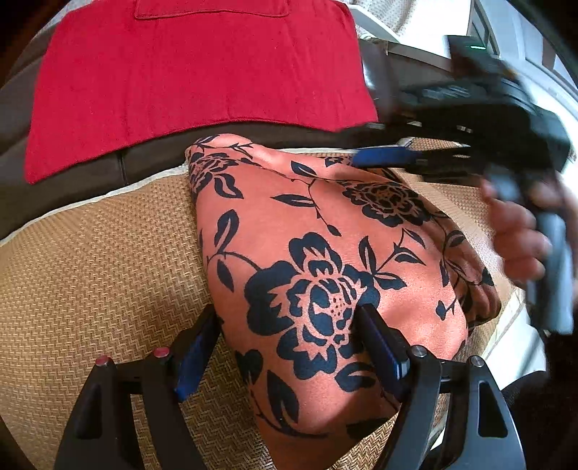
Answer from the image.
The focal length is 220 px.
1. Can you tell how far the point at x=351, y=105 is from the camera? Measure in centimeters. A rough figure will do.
44 cm.
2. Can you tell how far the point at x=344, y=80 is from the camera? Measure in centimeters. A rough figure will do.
41 cm.
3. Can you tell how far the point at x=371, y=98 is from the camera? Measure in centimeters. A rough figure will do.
48 cm.
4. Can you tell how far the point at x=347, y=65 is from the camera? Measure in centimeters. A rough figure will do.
40 cm.
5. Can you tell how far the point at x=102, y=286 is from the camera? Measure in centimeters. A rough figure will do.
17 cm.
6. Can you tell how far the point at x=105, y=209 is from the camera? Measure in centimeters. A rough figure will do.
24 cm.
